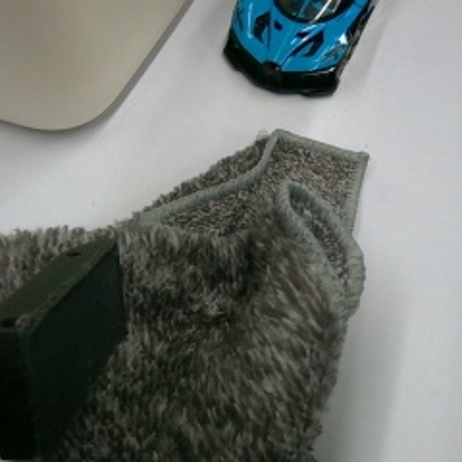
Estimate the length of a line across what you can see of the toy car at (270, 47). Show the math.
Physical size ≈ 6.9 cm
Opposite edges: (226, 47), (353, 47)
Size in pixels = 353 - 226 = 127 px
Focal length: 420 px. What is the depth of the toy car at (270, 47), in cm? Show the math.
Distance = focal length × physical size / size in pixels = 420 × 6.9 / 127 = 22.8 cm
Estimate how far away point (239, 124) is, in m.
0.216
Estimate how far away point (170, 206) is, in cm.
16.7
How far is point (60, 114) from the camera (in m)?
0.189
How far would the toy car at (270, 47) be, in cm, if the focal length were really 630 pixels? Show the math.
Distance = focal length × physical size / size in pixels = 630 × 6.9 / 127 = 34.2 cm
